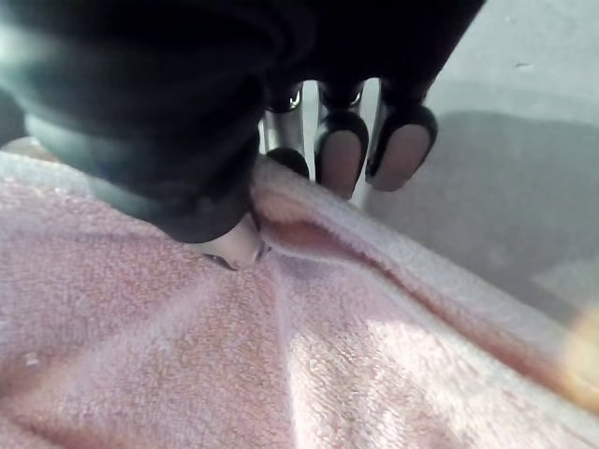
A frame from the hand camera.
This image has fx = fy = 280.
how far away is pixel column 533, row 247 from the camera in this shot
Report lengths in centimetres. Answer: Looks like 13.3 cm.
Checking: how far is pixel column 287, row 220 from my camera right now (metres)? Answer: 0.096 m, roughly.
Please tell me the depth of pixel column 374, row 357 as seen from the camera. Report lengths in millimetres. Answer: It's about 97 mm away.
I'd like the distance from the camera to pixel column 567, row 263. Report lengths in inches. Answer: 5.1 in, roughly.
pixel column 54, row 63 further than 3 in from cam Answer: Nope.
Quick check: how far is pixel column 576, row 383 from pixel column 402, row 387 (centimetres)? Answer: They're about 6.3 cm apart.
